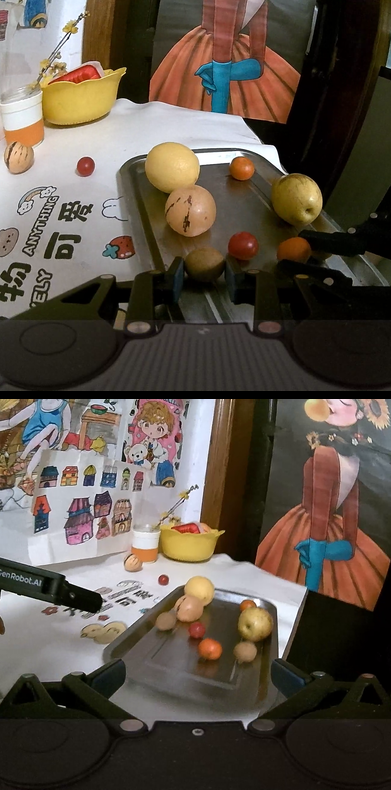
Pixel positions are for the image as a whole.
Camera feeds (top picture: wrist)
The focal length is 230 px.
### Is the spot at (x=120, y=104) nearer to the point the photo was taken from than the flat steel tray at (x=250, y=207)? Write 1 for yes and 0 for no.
0

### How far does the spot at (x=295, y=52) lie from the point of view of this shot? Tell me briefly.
701 millimeters.

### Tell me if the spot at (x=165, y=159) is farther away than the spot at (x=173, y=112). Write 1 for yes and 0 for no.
0

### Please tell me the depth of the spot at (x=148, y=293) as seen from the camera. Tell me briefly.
Its depth is about 82 millimeters.

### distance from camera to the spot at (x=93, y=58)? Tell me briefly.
It's 455 millimeters away.

